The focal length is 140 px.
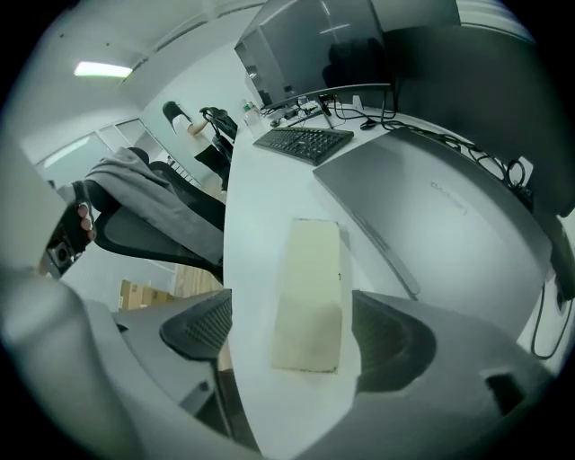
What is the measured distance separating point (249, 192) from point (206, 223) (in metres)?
0.304

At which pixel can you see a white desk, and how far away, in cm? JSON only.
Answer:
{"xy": [261, 225], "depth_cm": 24.7}

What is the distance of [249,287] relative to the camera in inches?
7.19

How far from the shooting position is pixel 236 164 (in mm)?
523

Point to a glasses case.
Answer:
(309, 269)

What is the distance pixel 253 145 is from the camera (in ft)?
1.886

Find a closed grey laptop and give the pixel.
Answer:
[432, 216]

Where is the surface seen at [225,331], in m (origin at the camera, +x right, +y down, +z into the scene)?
(-0.041, 0.069, 0.069)

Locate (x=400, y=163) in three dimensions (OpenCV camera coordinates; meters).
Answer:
(0.169, -0.094, 0.162)

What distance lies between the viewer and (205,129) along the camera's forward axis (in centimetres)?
255.7

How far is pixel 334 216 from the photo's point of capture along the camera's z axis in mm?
191

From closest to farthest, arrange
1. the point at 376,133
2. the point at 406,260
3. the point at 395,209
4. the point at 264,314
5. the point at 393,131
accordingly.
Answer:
the point at 406,260, the point at 395,209, the point at 264,314, the point at 393,131, the point at 376,133

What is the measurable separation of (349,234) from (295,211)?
3.92 inches

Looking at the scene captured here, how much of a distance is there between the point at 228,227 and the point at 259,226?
0.297 ft

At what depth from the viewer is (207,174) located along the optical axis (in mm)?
3240

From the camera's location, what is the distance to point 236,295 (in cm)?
18.4

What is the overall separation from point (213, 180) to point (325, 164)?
3.648 metres

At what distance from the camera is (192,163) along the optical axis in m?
2.891

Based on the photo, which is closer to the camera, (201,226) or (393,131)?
(393,131)

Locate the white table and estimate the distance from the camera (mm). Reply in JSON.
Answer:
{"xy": [255, 207], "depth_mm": 285}

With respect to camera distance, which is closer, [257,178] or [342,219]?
[342,219]
